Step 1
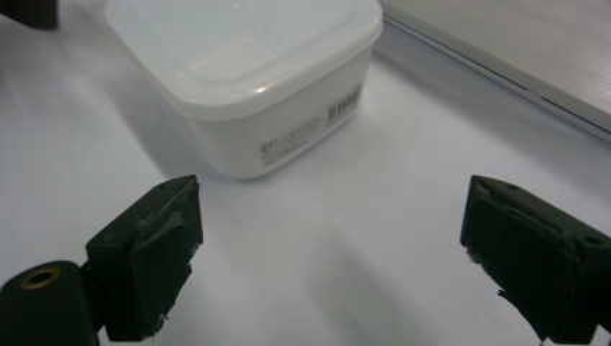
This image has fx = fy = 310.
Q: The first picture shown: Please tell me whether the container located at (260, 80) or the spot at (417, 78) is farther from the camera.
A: The spot at (417, 78) sits farther back.
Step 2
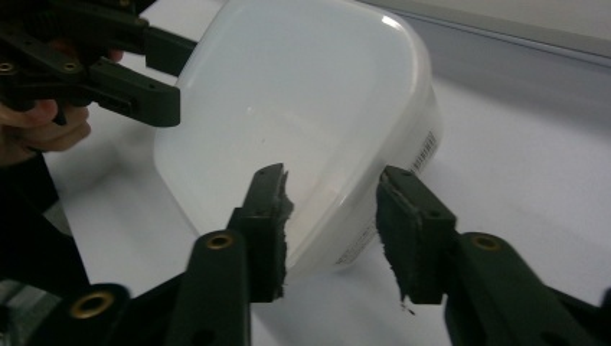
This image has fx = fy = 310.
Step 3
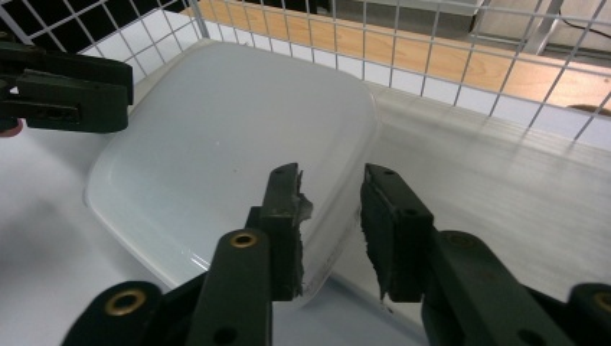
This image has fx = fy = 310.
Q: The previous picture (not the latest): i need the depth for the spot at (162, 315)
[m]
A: Roughly 0.063 metres.
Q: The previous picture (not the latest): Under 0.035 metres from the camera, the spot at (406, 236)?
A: No.
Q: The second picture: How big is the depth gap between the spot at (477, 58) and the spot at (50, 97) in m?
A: The gap is 0.057 metres.
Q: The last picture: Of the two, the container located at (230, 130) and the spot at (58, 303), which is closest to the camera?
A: The container located at (230, 130) is nearer the lens.
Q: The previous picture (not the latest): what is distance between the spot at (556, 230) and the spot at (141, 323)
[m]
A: Estimated: 0.164 metres.
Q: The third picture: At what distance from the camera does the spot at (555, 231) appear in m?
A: Maybe 0.161 metres.
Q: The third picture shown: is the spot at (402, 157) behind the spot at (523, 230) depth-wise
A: Yes.
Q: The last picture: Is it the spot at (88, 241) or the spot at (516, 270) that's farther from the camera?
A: That's the spot at (88, 241).
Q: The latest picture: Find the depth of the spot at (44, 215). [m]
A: Roughly 0.237 metres.
